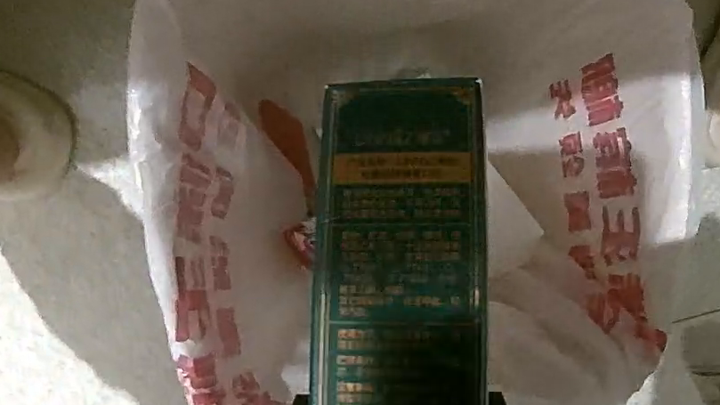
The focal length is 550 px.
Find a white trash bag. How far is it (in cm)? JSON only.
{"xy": [572, 28], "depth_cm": 24.5}
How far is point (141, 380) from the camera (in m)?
0.425
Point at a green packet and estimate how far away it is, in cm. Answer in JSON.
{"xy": [400, 245], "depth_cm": 10.6}
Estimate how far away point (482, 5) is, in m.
0.266
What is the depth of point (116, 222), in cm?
38.1
